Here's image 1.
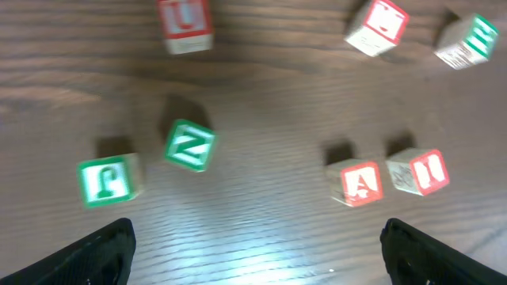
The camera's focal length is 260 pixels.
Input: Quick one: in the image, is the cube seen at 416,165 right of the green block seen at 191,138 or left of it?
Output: right
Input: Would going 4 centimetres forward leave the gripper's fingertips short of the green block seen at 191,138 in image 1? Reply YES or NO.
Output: YES
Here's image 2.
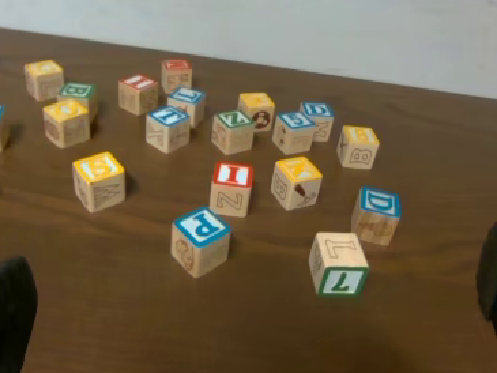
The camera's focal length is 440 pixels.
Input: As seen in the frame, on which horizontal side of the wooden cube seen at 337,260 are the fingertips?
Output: left
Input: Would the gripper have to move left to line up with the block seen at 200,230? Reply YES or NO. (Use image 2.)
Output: YES
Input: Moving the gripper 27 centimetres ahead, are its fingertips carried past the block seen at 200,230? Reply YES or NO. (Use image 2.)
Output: YES
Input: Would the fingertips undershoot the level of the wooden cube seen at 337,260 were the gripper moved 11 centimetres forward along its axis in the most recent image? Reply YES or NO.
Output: YES
